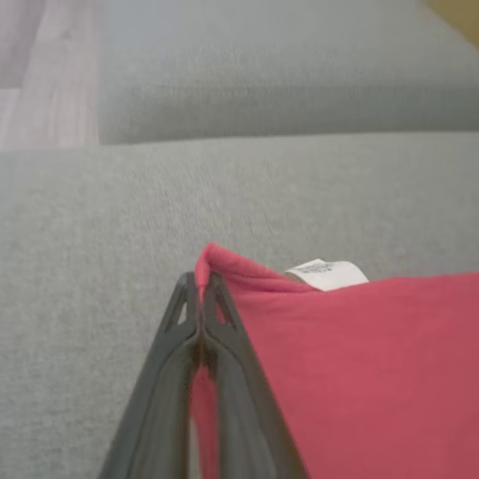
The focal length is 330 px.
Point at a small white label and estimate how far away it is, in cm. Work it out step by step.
Pixel: (324, 275)
Edge pixels: (286, 273), (366, 278)
Apparent size = √((366 − 286)² + (278 − 273)²) = 80 px
True size ≈ 4.1 cm
Depth = focal length × true size / apparent size = 330 × 4.1 / 80 = 16.9 cm
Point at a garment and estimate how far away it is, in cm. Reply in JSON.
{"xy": [446, 376], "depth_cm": 13.4}
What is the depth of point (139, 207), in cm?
19.2
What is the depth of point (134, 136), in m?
0.377
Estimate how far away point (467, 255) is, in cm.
17.7
